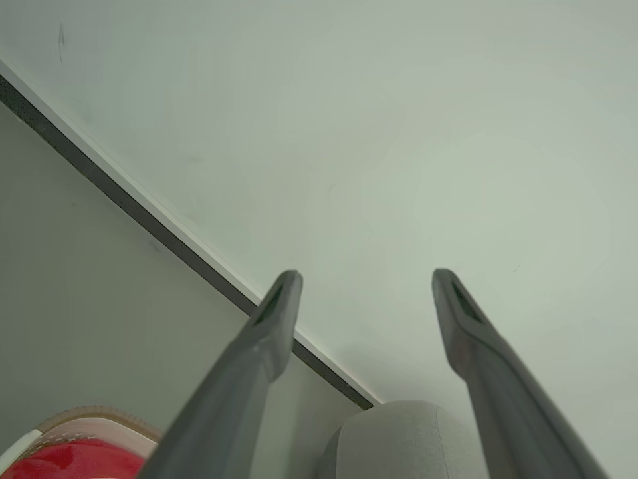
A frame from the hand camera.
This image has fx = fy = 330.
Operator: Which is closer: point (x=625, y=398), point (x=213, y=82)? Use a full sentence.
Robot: Weighing point (x=625, y=398) against point (x=213, y=82) for camera distance, the nearer is point (x=213, y=82).
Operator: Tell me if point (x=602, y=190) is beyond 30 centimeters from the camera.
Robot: Yes
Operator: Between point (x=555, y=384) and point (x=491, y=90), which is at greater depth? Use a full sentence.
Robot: Between point (x=555, y=384) and point (x=491, y=90), the object deeper in the scene is point (x=555, y=384).
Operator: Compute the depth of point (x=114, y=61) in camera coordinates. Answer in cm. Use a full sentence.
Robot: The image puts point (x=114, y=61) at a depth of 59.3 centimeters.
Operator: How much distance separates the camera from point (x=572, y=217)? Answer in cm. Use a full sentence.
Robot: From where the picture was taken, point (x=572, y=217) is about 62.7 centimeters away.
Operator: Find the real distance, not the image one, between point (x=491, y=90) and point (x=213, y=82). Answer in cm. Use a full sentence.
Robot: The vector from point (x=491, y=90) to point (x=213, y=82) has a length of 48.5 centimeters.
